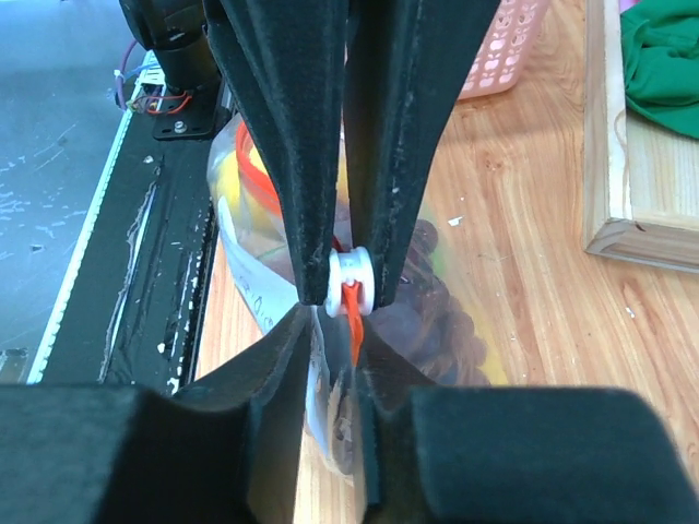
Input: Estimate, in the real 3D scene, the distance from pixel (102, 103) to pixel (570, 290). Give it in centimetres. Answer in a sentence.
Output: The real-world distance between pixel (102, 103) and pixel (570, 290) is approximately 56.7cm.
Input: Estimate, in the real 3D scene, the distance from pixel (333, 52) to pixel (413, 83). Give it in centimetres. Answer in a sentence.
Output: The real-world distance between pixel (333, 52) and pixel (413, 83) is approximately 1.4cm.
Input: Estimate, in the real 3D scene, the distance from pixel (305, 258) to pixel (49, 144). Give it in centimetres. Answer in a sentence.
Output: The real-world distance between pixel (305, 258) and pixel (49, 144) is approximately 54.5cm.
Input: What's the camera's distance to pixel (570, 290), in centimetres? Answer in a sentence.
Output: From where the picture was taken, pixel (570, 290) is about 35.3cm away.
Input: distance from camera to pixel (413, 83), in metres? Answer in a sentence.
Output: From the lens, pixel (413, 83) is about 0.070m away.
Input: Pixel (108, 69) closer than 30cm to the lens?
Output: no
